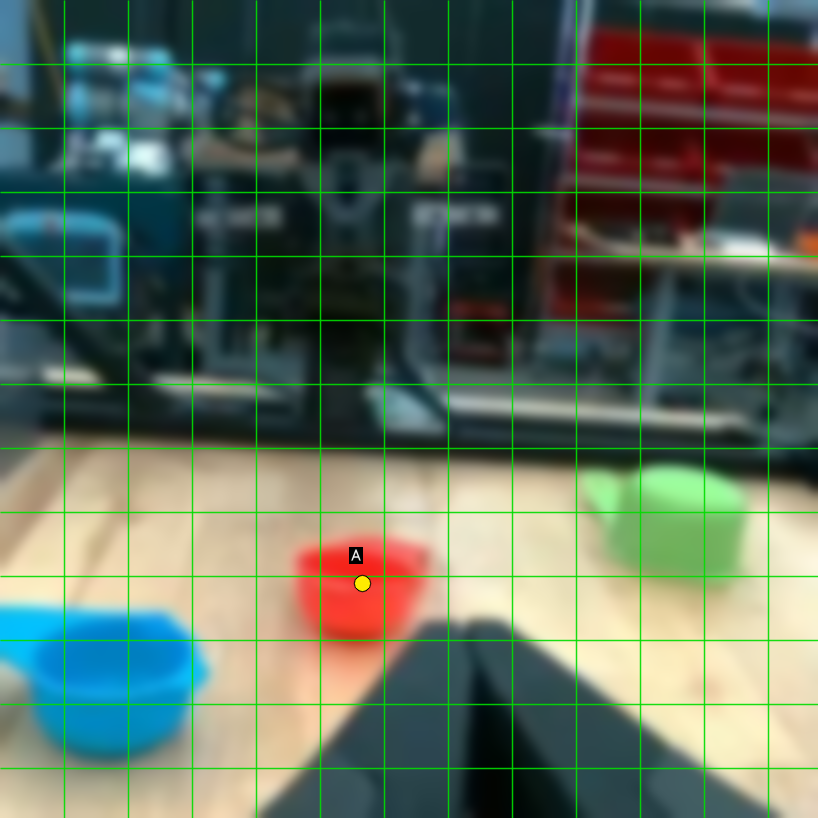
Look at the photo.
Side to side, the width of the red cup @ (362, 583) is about 6.0 cm.
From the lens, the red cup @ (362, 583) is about 50.2 cm away.
